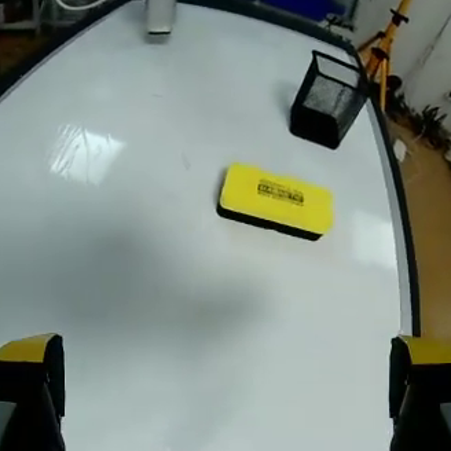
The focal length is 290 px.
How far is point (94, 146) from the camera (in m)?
0.29
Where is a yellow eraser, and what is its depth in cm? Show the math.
Position in the image: (261, 198)
Opposite edges: (223, 187), (332, 217)
Size in pixels = sqrt((332 - 223)^2 + (217 - 187)^2) = 113 px
True size: about 11.0 cm
Depth = focal length * true size / size in pixels = 290 * 11.0 / 113 = 28.2 cm
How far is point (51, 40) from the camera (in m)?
0.41
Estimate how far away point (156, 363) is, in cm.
19.3
